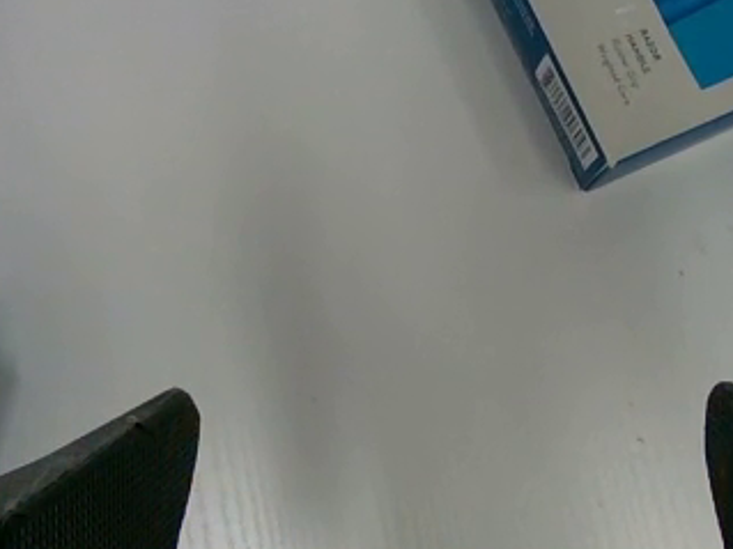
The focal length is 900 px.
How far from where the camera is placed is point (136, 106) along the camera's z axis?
321 millimetres

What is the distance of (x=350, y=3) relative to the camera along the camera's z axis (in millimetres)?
328

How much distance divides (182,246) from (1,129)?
0.074m

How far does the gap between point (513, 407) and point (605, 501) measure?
4.5 centimetres

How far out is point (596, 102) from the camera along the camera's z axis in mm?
285

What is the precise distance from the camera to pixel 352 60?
324 millimetres

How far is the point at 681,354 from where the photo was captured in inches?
12.12

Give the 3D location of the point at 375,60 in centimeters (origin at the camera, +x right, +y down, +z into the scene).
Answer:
(0.4, -7.6, 32.4)

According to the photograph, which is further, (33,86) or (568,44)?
(33,86)

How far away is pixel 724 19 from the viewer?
0.956 feet

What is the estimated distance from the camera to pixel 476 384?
306 mm

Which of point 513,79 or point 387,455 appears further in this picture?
point 513,79

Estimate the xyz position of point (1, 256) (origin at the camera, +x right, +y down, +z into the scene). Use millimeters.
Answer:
(-121, -6, 313)

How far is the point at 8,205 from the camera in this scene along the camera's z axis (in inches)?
12.41

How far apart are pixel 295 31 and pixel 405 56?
0.040 m

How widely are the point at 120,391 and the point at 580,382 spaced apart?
15.5 cm

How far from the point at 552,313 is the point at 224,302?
0.369 ft

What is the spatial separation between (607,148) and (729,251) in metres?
0.070

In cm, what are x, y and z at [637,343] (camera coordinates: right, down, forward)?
(9.5, 2.4, 30.9)

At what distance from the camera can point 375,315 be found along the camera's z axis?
31.0cm
